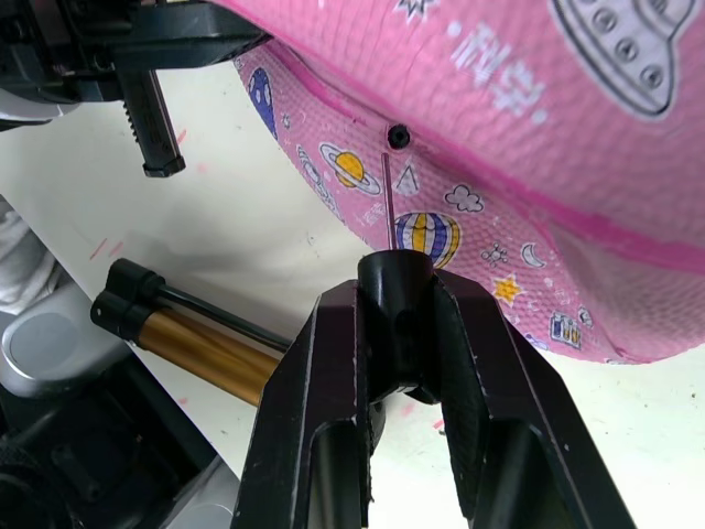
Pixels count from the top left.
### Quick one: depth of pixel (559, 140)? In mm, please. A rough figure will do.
59

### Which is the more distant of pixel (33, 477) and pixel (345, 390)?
pixel (33, 477)

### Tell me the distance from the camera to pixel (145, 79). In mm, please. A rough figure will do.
138

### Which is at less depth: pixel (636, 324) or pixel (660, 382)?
pixel (636, 324)

